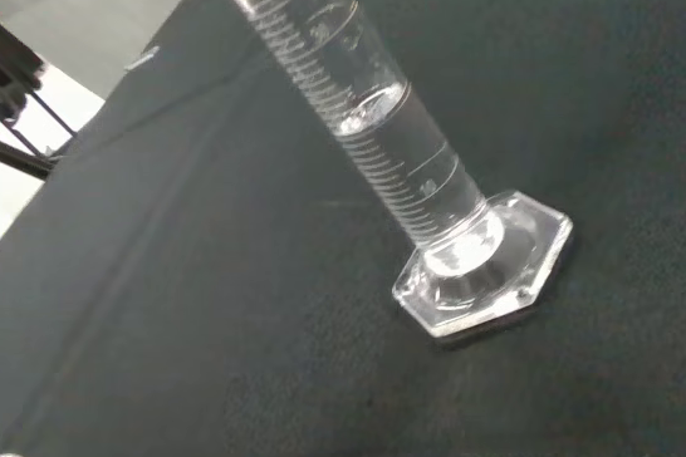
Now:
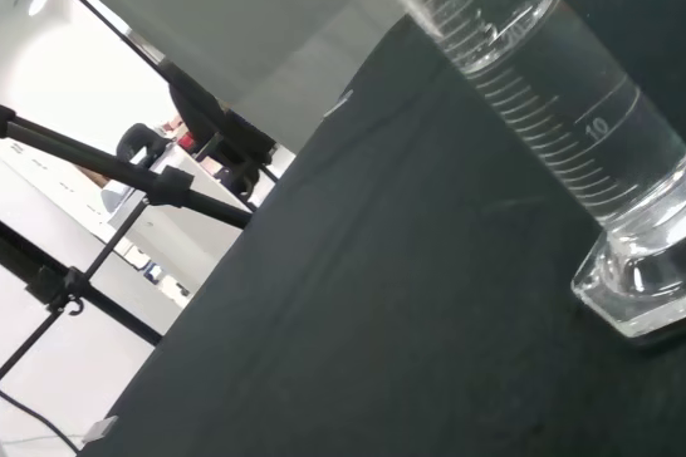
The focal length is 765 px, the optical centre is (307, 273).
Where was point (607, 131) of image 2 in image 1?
[435, 189]
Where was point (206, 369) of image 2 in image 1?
[26, 331]
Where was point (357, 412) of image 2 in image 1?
[206, 383]
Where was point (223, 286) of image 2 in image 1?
[30, 243]
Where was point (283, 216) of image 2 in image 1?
[91, 176]
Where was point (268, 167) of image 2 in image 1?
[38, 93]
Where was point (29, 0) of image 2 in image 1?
out of view
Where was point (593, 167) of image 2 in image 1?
[421, 212]
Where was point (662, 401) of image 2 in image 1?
[460, 386]
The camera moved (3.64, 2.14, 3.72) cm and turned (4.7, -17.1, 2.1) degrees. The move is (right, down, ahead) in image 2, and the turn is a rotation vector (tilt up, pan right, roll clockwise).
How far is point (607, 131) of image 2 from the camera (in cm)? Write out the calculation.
Match in image 1: (435, 189)
Lens distortion: small
Without the rotation = (435, 189) rotated by (-4.7, 17.1, -2.1) degrees = (686, 238)
Shift in y = 238 − 131 = 107 px
Pixels from centre = 238 − 273 = -35 px
Depth = (focal length × move down − pixels from centre × move ahead) / shift = (765 × 2.14 − (-35) × 3.72) / 107 = (1637.1 − (-130.2)) / 107 = 1767.3 / 107 = 16.5 cm
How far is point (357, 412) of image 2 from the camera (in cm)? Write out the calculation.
Match in image 1: (206, 383)
Lens distortion: small
Without the rotation = (206, 383) rotated by (-4.7, 17.1, -2.1) degrees = (442, 449)
Shift in x = 442 − 357 = 85 px
Pixels from centre = 442 − 307 = 135 px
Depth = (focal length × move right − pixels from centre × move ahead) / shift = (765 × 3.64 − 135 × 3.72) / 85 = (2784.6 − 502.2) / 85 = 2282.4 / 85 = 26.9 cm
